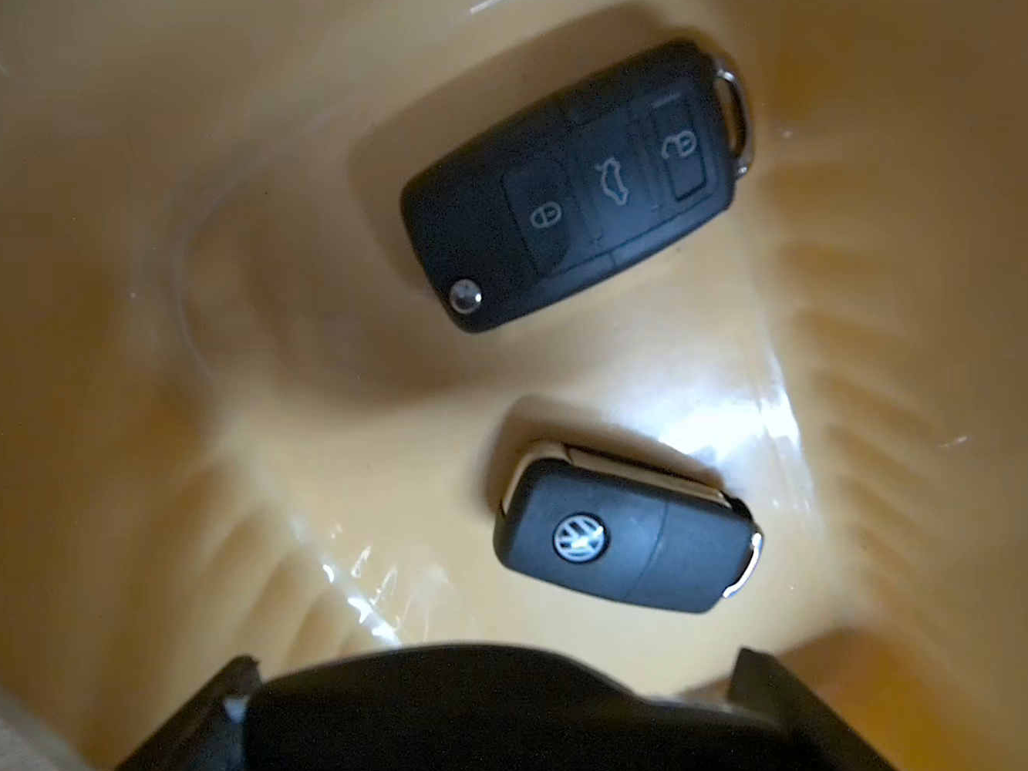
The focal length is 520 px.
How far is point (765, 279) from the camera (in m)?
0.12
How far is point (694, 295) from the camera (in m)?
0.12
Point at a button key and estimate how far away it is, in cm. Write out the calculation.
Pixel: (572, 190)
Endpoints: (422, 265), (744, 104)
Size in pixels = √((744 - 422)² + (265 - 104)²) = 360 px
True size ≈ 7.4 cm
Distance from the camera = focal length · true size / size in pixels = 520 · 7.4 / 360 = 10.7 cm
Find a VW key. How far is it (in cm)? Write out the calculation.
Pixel: (620, 537)
Endpoints: (506, 501), (753, 570)
Size in pixels = √((753 - 506)² + (570 - 501)²) = 256 px
True size ≈ 6.5 cm
Distance from the camera = focal length · true size / size in pixels = 520 · 6.5 / 256 = 13.2 cm
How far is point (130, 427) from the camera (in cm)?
11.2
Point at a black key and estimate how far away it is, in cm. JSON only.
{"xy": [452, 742], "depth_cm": 6.3}
